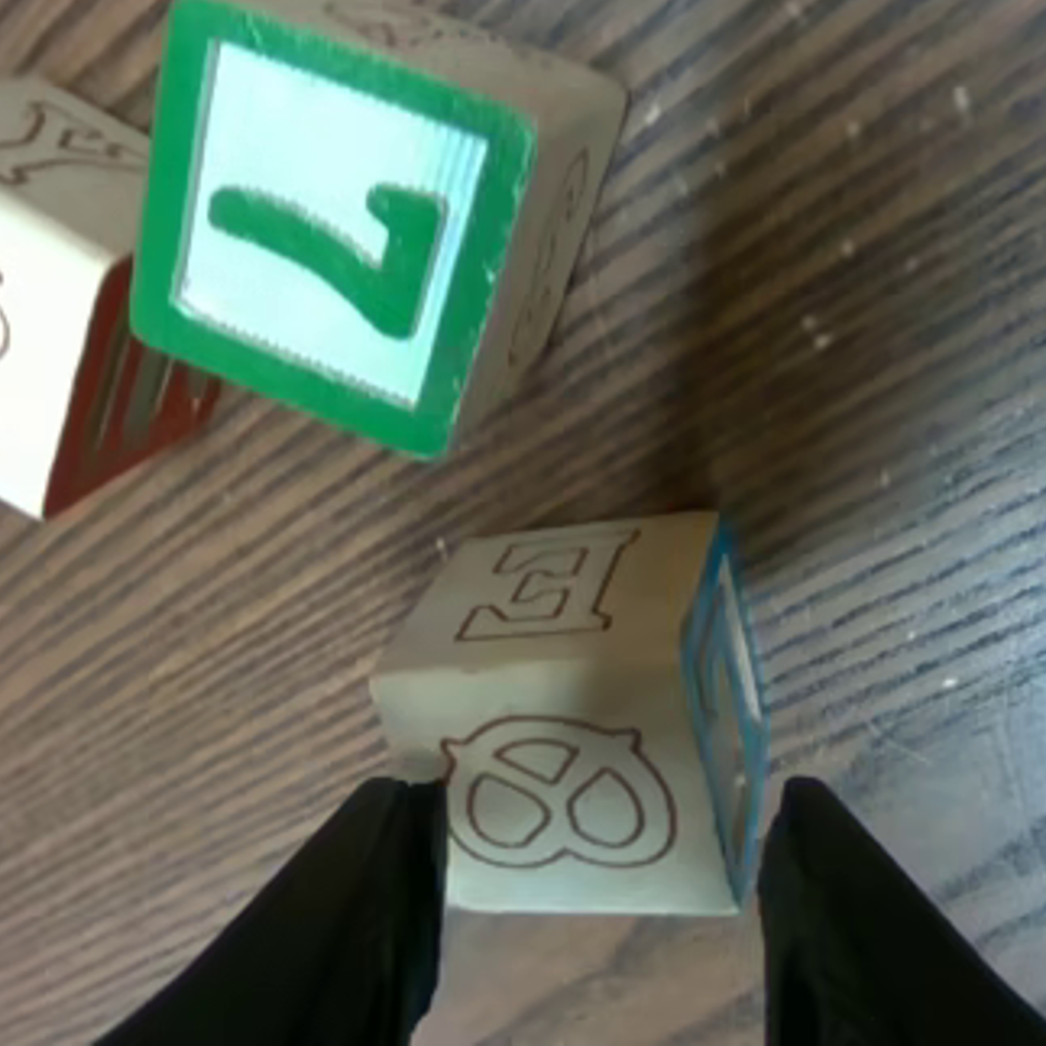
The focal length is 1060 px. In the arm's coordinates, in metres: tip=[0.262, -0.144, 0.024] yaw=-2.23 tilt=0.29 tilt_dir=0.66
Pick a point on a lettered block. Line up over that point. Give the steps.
Lettered block: at (568, 671)
Where the gripper would land: (562, 824)
Gap right in the image ≈ 0.000 m
Gap up in the image ≈ 0.016 m
Image right, in the arm's axes = (cos(yaw), sin(yaw)) = (cos(-2.23), sin(-2.23)) = (-0.612, -0.790)
Image up, in the arm's axes = (-sin(yaw), cos(yaw)) = (0.790, -0.612)
Move = gap right × image right + gap up × image up = 0.000 × (-0.612, -0.790) + 0.016 × (0.790, -0.612) = (0.013, -0.010) m
Target = tip + move = (0.262, -0.144) + (0.013, -0.010) = (0.275, -0.154) m
Length of the move = √(0.013² + (-0.010)²) = 0.016 m
Already lined up (within 0.02 m)? 0.016 < 0.02, so yes
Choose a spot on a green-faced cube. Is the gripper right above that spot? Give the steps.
Green-faced cube: at (380, 144)
Where the gripper would land: (562, 824)
Gap right in the image ≈ -0.014 m
Gap up in the image ≈ 0.060 m
Image right, in the arm's axes = (cos(yaw), sin(yaw)) = (cos(-2.23), sin(-2.23)) = (-0.612, -0.790)
Image up, in the arm's axes = (-sin(yaw), cos(yaw)) = (0.790, -0.612)
Move = gap right × image right + gap up × image up = -0.014 × (-0.612, -0.790) + 0.060 × (0.790, -0.612) = (0.056, -0.026) m
Target = tip + move = (0.262, -0.144) + (0.056, -0.026) = (0.318, -0.170) m
Length of the move = √(0.056² + (-0.026)²) = 0.062 m
Lined up (within 0.02 m)? 0.062 ≥ 0.02, so no
